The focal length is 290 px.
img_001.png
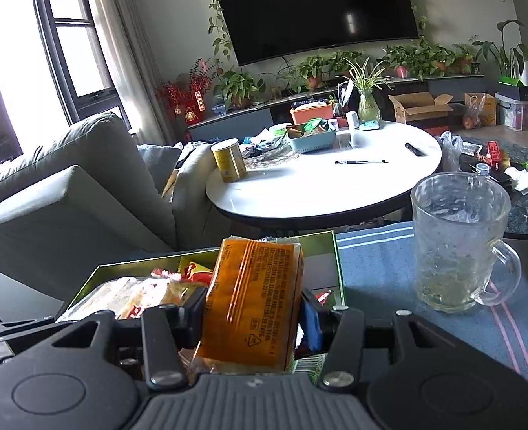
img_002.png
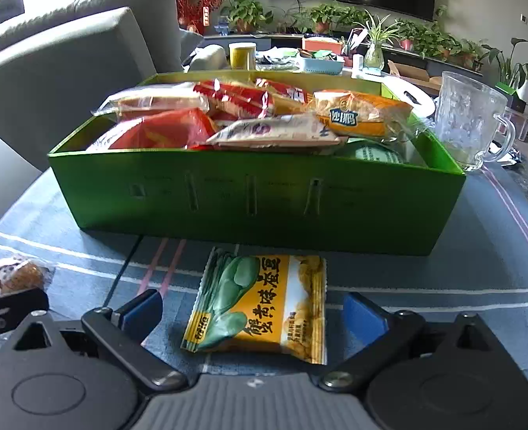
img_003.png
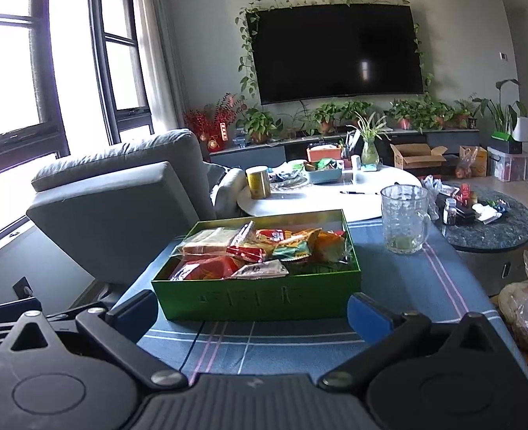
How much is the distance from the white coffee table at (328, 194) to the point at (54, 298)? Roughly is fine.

Around 1.3 m

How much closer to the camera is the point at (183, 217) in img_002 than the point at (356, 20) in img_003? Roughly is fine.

1.9 m

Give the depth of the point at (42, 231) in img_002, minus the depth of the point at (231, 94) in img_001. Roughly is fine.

-1.9 m

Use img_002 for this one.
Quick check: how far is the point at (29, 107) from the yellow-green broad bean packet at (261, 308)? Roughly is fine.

Around 0.7 m

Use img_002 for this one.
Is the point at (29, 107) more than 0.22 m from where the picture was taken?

Yes

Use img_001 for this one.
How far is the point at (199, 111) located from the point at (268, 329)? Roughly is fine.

Around 2.3 m

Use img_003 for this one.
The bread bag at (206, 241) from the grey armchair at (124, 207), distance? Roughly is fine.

Around 0.4 m

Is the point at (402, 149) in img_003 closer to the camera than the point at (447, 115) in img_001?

No

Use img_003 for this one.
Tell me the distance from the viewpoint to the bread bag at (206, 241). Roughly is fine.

Around 0.4 m

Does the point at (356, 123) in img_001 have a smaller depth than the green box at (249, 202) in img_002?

No

